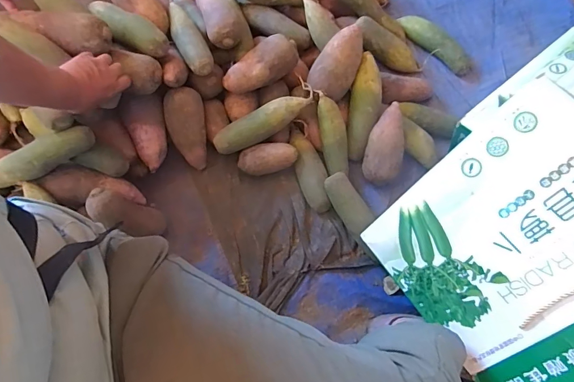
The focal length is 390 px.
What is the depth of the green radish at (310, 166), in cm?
79.6
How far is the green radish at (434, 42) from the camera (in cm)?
87.9
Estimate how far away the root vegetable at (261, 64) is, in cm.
76.8
